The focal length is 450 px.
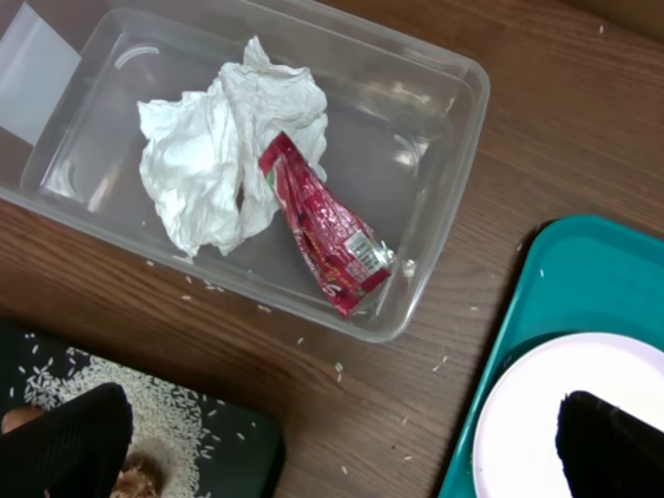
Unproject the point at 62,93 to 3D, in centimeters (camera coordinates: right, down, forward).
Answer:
(-21.7, -12.6, 36.8)

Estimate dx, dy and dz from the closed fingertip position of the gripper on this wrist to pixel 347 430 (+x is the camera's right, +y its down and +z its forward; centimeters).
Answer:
(1.0, 10.5, 24.7)

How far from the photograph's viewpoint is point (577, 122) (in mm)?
382

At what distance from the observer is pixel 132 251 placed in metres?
0.371

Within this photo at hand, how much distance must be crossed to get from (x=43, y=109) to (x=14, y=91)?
2.9 centimetres

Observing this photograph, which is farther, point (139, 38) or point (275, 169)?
point (139, 38)

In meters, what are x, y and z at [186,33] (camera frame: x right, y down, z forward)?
(-0.126, -0.186, 0.392)

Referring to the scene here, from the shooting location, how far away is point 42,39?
32.8cm

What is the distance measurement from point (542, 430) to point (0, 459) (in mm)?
357

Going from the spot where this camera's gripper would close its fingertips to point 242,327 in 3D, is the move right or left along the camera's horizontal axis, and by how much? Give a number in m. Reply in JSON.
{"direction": "left", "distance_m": 0.072}

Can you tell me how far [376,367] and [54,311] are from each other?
0.261 m

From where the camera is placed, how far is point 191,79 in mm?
391

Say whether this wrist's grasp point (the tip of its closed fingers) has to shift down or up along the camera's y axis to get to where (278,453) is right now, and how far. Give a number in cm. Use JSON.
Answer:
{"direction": "down", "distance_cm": 12.0}

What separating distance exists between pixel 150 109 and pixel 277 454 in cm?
29.0

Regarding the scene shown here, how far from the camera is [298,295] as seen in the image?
0.357m

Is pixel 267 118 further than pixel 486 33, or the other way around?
pixel 486 33

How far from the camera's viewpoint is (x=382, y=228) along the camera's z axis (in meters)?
0.366

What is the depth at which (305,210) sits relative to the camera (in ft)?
1.096

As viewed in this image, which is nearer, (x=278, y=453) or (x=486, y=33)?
(x=278, y=453)

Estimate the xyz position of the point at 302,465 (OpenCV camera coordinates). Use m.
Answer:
(-0.022, 0.164, 0.339)

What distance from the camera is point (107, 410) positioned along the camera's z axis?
3.47 inches

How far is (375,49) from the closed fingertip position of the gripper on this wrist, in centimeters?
26.1

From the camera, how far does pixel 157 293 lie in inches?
14.34

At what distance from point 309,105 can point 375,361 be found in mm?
207

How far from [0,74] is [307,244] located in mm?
238
